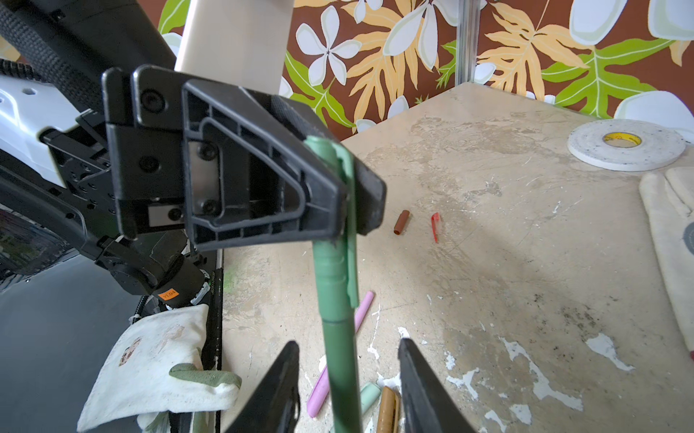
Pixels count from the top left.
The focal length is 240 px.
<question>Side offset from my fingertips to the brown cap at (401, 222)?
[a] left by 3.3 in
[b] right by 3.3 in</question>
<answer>b</answer>
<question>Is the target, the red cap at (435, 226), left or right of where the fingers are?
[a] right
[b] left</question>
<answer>a</answer>
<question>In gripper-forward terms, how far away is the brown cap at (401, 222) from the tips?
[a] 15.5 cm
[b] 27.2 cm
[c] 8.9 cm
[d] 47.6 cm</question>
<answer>b</answer>
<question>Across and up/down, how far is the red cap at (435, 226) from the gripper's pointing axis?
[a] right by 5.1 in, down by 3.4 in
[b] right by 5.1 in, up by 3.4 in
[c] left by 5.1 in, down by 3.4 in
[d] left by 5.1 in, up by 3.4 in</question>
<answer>a</answer>
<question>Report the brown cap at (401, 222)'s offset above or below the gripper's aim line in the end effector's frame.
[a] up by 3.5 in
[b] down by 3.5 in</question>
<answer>b</answer>
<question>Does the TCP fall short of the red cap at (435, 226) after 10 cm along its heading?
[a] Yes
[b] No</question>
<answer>a</answer>
